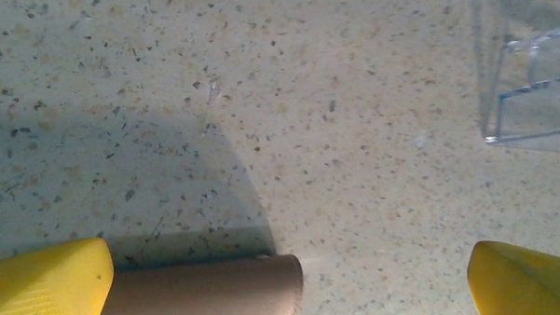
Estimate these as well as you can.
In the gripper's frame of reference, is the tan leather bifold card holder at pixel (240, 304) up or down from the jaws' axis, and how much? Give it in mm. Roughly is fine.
Down: 54 millimetres.
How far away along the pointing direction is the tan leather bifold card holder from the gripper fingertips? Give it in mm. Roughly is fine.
~27 millimetres.
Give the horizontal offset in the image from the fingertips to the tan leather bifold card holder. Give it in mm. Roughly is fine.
Left: 18 millimetres.
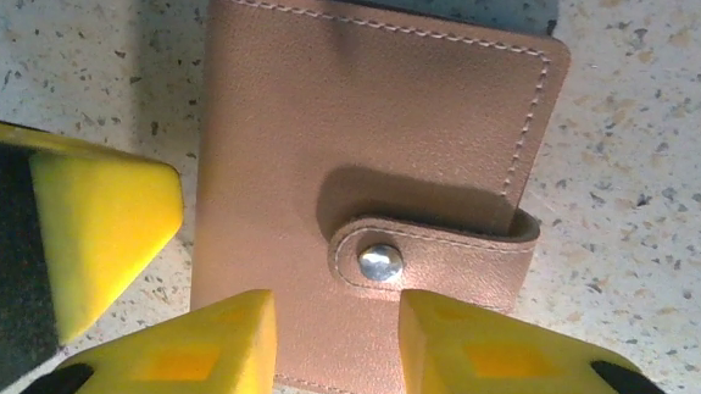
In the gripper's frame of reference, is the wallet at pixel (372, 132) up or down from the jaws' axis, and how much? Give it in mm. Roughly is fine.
Up: 29 millimetres.
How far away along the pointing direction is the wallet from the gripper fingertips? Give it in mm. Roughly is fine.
~21 millimetres.
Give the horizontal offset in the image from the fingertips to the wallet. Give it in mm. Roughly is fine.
Right: 7 millimetres.
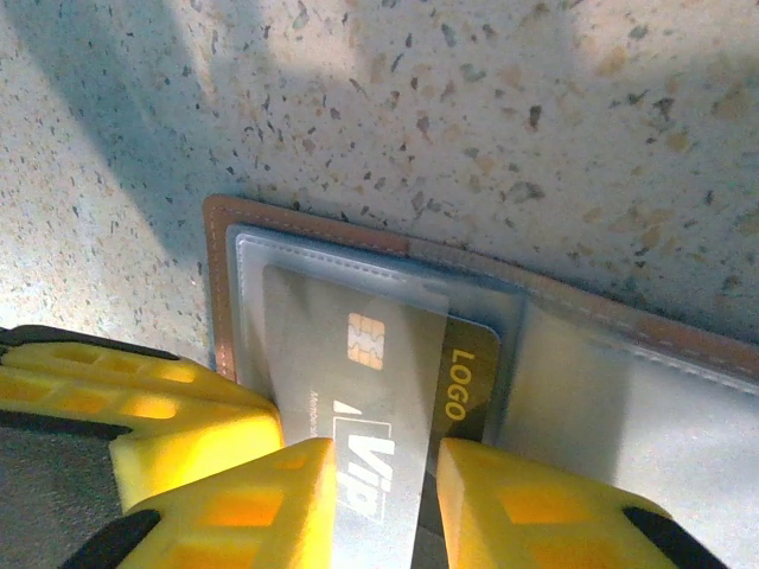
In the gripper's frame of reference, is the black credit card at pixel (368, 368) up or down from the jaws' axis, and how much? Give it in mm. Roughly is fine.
Up: 14 millimetres.
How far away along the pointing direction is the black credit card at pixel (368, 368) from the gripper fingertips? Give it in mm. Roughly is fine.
~12 millimetres.
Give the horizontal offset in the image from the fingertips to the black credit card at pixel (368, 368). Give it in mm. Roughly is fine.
Left: 4 millimetres.
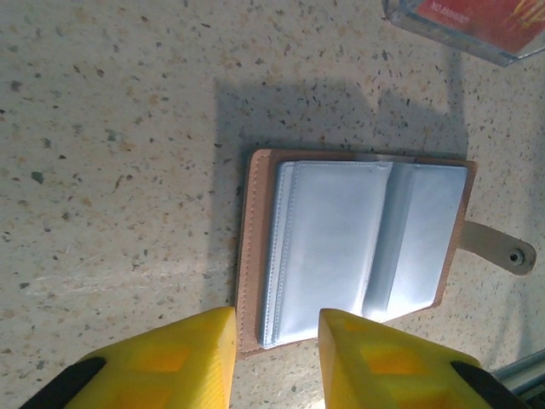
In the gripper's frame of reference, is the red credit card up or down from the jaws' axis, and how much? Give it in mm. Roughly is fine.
Up: 78 millimetres.
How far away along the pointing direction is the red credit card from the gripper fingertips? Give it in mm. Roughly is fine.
~128 millimetres.
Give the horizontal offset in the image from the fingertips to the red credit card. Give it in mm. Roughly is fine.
Right: 118 millimetres.
